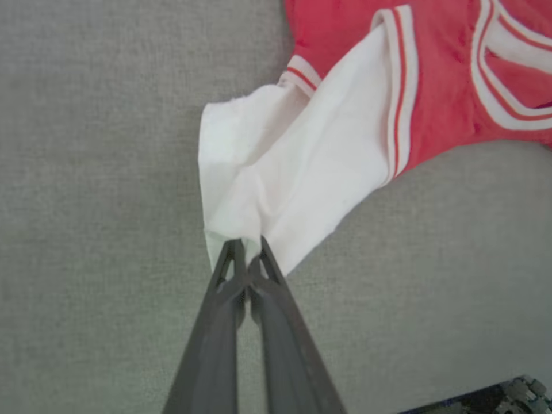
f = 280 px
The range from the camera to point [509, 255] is 200 millimeters.
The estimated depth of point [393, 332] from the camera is 183 millimeters.
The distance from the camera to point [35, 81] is 140 millimeters.
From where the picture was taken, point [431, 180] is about 195 millimeters away.
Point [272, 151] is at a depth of 133 millimeters.
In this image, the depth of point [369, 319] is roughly 179 millimeters.
